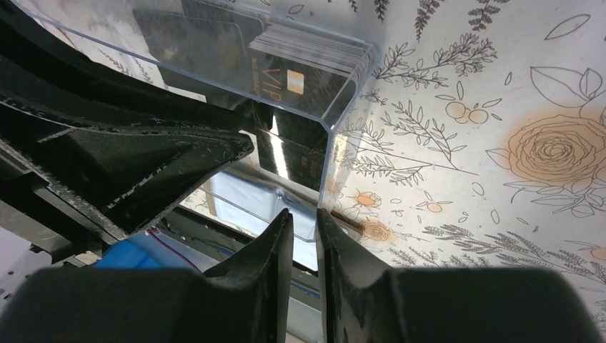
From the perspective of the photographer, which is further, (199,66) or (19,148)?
(199,66)

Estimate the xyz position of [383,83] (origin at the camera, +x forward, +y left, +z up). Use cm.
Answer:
(15.6, -3.9, 4.7)

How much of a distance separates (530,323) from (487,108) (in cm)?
13.4

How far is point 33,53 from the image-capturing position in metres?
0.123

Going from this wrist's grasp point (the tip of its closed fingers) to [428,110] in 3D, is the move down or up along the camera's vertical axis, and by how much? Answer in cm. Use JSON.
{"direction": "up", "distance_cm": 5.1}

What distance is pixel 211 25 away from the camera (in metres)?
0.172

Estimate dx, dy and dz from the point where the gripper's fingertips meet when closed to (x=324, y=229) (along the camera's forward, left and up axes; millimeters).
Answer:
(-37, -8, -1)

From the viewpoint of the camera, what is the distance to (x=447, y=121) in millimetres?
155

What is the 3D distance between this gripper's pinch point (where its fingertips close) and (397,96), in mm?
76

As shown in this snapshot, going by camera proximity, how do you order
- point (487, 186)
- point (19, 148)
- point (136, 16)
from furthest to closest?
point (136, 16) → point (487, 186) → point (19, 148)

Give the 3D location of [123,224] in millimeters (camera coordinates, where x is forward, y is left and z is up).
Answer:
(151, 89, -24)

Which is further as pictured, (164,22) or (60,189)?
(164,22)

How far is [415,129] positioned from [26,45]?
17.8 cm

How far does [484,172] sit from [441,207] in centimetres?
4.2

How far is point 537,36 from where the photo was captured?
11.4 cm

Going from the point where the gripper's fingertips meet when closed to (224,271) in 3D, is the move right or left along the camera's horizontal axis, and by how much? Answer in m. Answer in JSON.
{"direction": "left", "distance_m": 0.019}

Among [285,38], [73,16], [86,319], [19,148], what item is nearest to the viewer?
[86,319]

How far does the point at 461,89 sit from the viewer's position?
0.141 meters

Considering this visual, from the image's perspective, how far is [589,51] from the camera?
110mm

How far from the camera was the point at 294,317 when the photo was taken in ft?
1.932

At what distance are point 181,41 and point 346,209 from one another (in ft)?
0.548

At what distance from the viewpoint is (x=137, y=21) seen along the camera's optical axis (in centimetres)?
20.3

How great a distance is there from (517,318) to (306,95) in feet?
0.366

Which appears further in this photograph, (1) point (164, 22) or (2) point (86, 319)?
(1) point (164, 22)

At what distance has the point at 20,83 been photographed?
10.2 centimetres

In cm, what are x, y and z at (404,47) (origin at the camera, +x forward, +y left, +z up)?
(13.9, -4.4, 5.8)

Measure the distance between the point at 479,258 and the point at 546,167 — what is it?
3.76 inches
